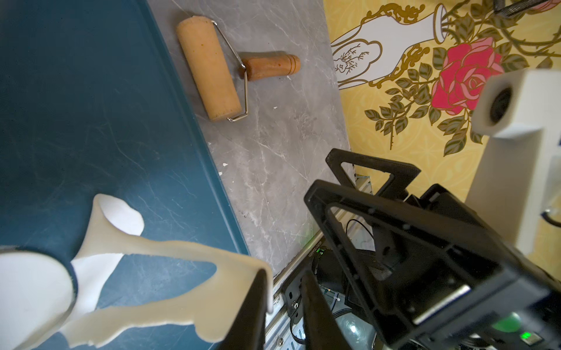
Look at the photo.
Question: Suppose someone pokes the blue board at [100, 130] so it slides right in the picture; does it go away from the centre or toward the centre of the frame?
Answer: toward the centre

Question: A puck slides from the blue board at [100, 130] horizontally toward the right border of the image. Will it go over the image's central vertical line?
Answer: yes

